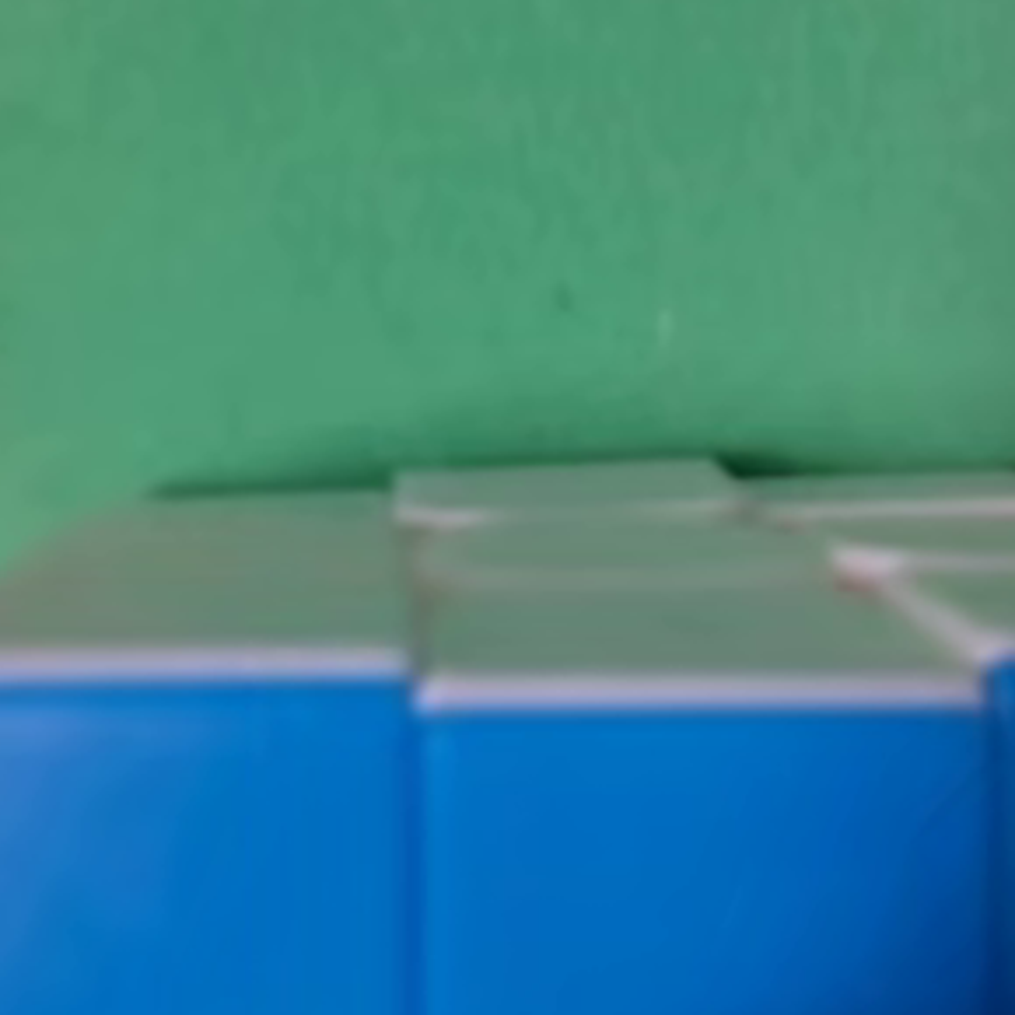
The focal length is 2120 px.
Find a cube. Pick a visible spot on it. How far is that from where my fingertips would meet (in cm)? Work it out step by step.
Where the fingertips would meet: pixel (547, 786), depth ≈ 12.4 cm
Cube: pixel (705, 841), depth ≈ 7.2 cm
Forward = object depth - fingertip depth = 7.2 - 12.4 = -5.2 cm
Right of the fingertips ≈ 0.4 cm
Down from the fingertips ≈ -1.1 cm
Distance = √(forward² + right² + down²) = √((-5.2)² + 0.4² + (-1.1)²) = 5.3 cm
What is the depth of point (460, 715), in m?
0.072
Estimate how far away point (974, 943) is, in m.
0.072
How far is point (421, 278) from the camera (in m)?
0.124
